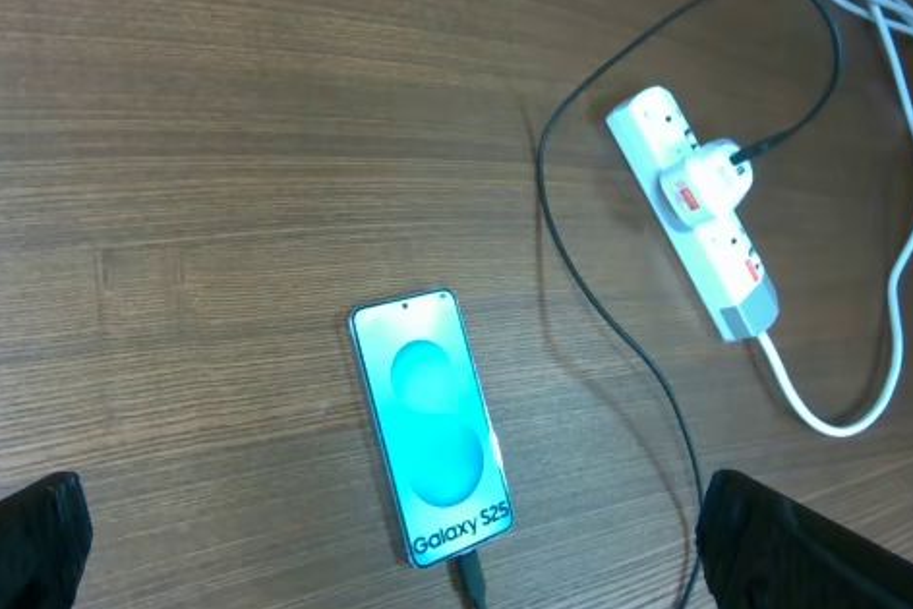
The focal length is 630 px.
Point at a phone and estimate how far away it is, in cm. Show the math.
Location: (416, 360)
Endpoints: (399, 298), (466, 550)
Apparent span = sqrt((466 - 399)^2 + (550 - 298)^2) = 261 px
Physical span ≈ 14.6 cm
Depth = focal length * physical span / apparent span = 630 * 14.6 / 261 = 35.2 cm
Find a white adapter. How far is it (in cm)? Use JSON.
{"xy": [695, 186], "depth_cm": 43.9}
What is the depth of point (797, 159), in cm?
59.4
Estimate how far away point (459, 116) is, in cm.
42.0
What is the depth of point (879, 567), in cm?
6.4
